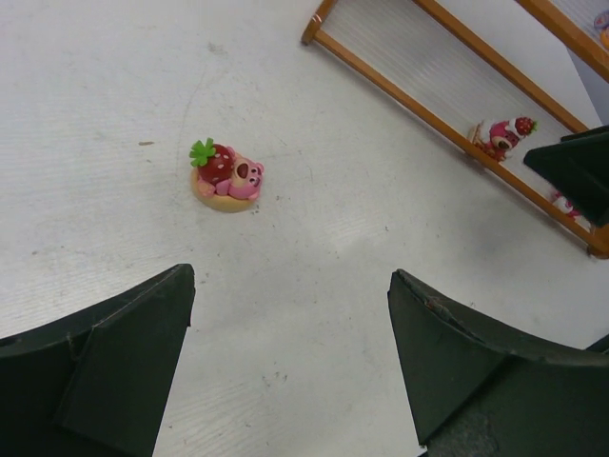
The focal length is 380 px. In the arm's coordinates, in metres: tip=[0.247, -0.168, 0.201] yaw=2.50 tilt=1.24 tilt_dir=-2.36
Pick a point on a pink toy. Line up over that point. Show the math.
Pink toy: at (496, 137)
Where the gripper would land: (215, 318)
Error right in the image ~ 0.301 m
Error up in the image ~ 0.217 m
Image right, in the arm's axes = (cos(yaw), sin(yaw)) = (cos(2.50), sin(2.50)) = (-0.801, 0.598)
Image up, in the arm's axes = (-sin(yaw), cos(yaw)) = (-0.598, -0.801)
Move = error right * image right + error up * image up = 0.301 * (-0.801, 0.598) + 0.217 * (-0.598, -0.801) = (-0.371, 0.006) m
Target = tip + move = (0.247, -0.168) + (-0.371, 0.006) = (-0.124, -0.162) m
Length of the move = sqrt((-0.371)**2 + 0.006**2) = 0.371 m
Lined up to begin with (within 0.02 m)? 0.371 >= 0.02, so no
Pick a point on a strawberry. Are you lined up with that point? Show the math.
Strawberry: at (212, 159)
Where the gripper would land: (215, 318)
Error right in the image ~ -0.021 m
Error up in the image ~ 0.114 m
Image right, in the arm's axes = (cos(yaw), sin(yaw)) = (cos(2.50), sin(2.50)) = (-0.801, 0.598)
Image up, in the arm's axes = (-sin(yaw), cos(yaw)) = (-0.598, -0.801)
Move = error right * image right + error up * image up = -0.021 * (-0.801, 0.598) + 0.114 * (-0.598, -0.801) = (-0.051, -0.104) m
Target = tip + move = (0.247, -0.168) + (-0.051, -0.104) = (0.196, -0.272) m
Length of the move = sqrt((-0.051)**2 + (-0.104)**2) = 0.116 m
Lined up (within 0.02 m)? 0.116 >= 0.02, so no
